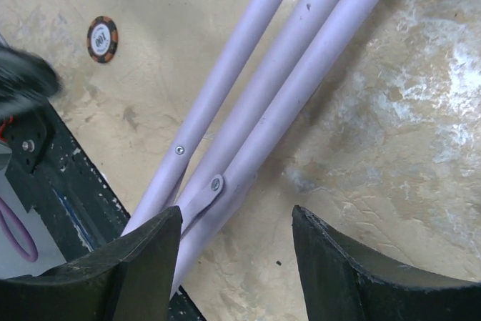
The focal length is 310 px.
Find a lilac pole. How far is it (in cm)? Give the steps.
Pixel: (323, 43)
Opposite edges: (253, 129), (275, 144)
Apparent size = √((275 - 253)² + (144 - 129)²) = 27 px
Actual size ≈ 1.2 cm
Distance from the camera = focal length · actual size / apparent size = 310 · 1.2 / 27 = 13.8 cm
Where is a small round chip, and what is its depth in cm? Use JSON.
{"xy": [101, 36], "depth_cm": 27.4}
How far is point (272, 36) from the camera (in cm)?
19.7
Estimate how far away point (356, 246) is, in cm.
9.4
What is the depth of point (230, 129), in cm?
16.0
